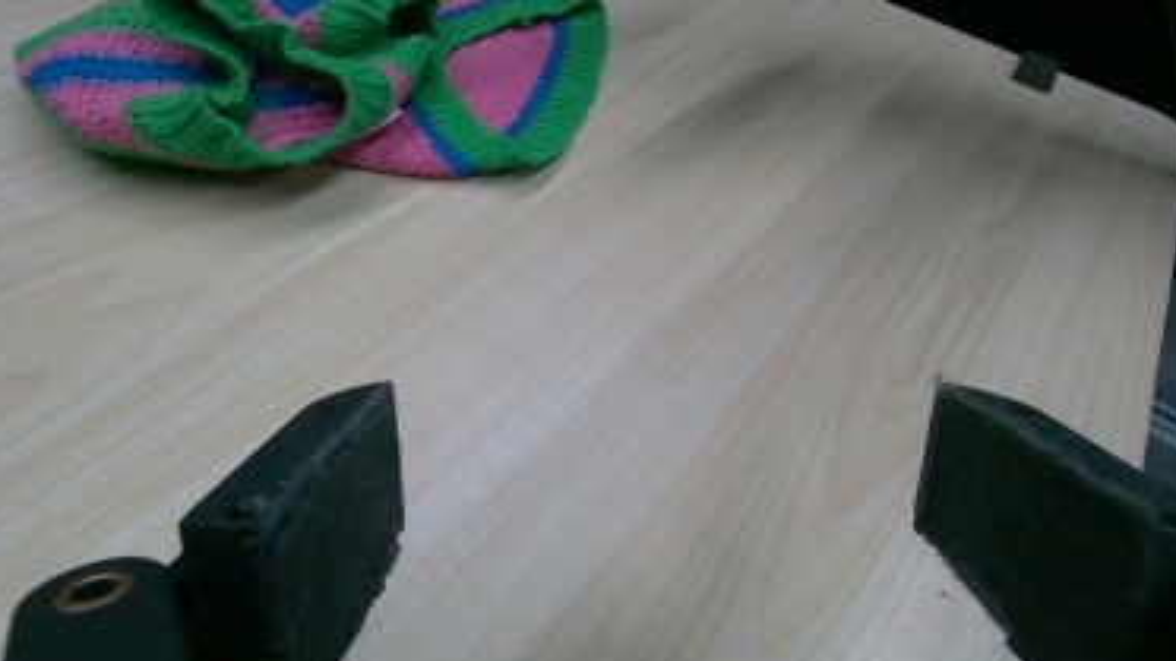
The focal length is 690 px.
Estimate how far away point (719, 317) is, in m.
0.211
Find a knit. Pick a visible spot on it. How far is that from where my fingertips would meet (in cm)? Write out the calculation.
Where the fingertips would meet: pixel (659, 425), depth ≈ 11.4 cm
Knit: pixel (324, 80), depth ≈ 22.4 cm
Forward = object depth - fingertip depth = 22.4 - 11.4 = 11.0 cm
Right of the fingertips ≈ -10.0 cm
Down from the fingertips ≈ -10.6 cm
Distance = √(forward² + right² + down²) = √(11.0² + (-10.0)² + (-10.6)²) = 18.3 cm
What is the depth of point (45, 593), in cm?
6.1
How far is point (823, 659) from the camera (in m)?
0.148
